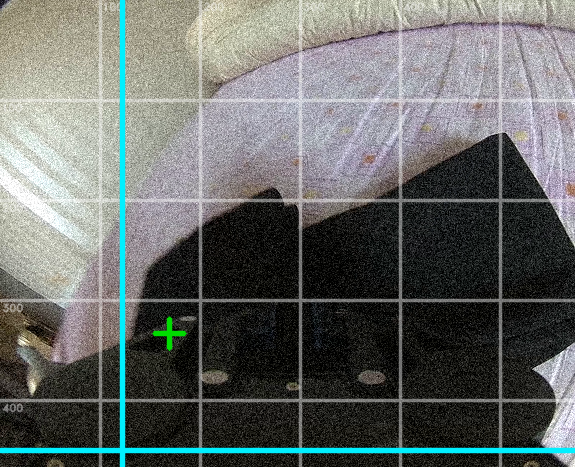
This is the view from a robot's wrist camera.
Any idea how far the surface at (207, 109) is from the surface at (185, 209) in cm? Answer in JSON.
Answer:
{"estimate_cm": 44.3}
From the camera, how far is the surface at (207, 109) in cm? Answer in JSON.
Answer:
{"estimate_cm": 66.6}
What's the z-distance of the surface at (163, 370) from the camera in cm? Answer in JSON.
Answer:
{"estimate_cm": 5.6}
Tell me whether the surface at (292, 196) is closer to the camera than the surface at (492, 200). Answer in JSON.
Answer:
{"estimate": false}
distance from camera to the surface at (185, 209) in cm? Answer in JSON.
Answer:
{"estimate_cm": 37.3}
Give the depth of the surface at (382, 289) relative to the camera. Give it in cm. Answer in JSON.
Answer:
{"estimate_cm": 13.8}
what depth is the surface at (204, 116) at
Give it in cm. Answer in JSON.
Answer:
{"estimate_cm": 63.2}
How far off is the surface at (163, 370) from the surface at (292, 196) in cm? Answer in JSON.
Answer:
{"estimate_cm": 20.9}
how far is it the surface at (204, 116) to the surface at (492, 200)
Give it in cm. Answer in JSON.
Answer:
{"estimate_cm": 69.0}
